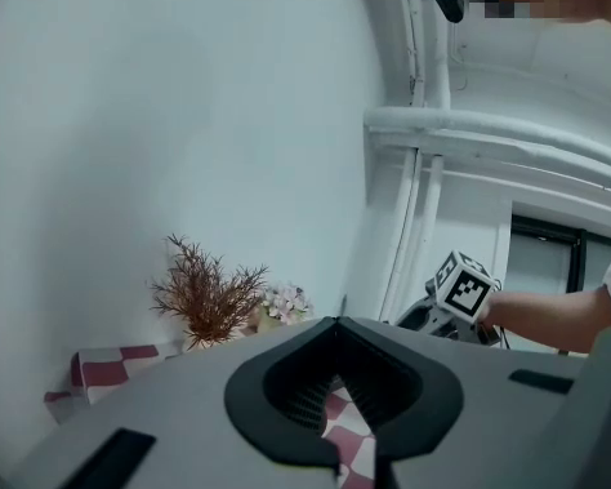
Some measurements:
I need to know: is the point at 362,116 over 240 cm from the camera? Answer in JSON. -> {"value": false}
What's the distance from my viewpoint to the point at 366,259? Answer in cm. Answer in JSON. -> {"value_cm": 151.0}
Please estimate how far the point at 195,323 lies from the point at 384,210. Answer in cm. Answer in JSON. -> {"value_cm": 147.6}
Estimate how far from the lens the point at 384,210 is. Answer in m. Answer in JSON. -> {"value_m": 1.487}
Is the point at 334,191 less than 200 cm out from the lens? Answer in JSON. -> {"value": true}
